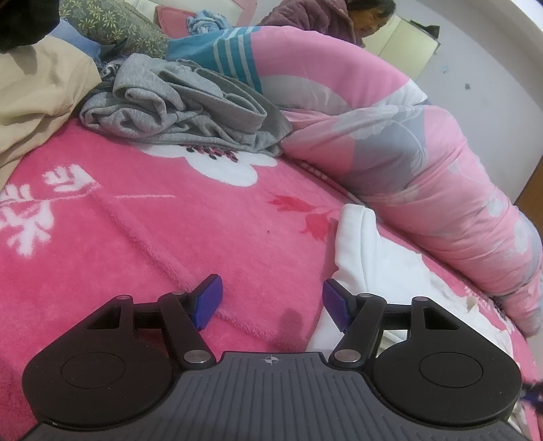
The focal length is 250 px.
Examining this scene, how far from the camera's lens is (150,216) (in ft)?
0.57

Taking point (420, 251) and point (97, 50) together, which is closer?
point (97, 50)

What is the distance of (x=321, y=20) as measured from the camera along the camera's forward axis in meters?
0.57

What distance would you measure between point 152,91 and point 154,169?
88mm

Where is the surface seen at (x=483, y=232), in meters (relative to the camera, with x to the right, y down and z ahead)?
(0.425, 0.017, 0.380)

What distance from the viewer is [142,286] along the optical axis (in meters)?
0.13

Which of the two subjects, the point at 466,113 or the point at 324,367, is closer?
the point at 324,367

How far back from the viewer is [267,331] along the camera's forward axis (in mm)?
150

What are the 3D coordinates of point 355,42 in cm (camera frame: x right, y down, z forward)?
(27.6, -60.3, 64.8)

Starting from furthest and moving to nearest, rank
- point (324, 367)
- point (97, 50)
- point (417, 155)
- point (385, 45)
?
1. point (385, 45)
2. point (417, 155)
3. point (97, 50)
4. point (324, 367)

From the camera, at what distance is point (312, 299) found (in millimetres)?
199

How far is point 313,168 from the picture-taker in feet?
1.44

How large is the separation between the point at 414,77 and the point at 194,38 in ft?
5.72

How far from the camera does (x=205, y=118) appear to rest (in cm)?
30.3

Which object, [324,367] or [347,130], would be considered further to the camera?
[347,130]

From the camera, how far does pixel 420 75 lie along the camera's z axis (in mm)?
1421

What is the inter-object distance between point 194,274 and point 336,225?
0.752 ft

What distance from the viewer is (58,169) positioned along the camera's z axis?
0.482 feet

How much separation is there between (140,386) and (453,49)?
2.71m

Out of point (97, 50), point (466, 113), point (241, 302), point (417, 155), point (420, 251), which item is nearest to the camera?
point (241, 302)

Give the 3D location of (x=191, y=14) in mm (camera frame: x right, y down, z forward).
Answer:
(-302, -790, 675)

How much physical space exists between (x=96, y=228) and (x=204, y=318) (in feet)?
0.32

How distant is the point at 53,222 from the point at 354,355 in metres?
0.17
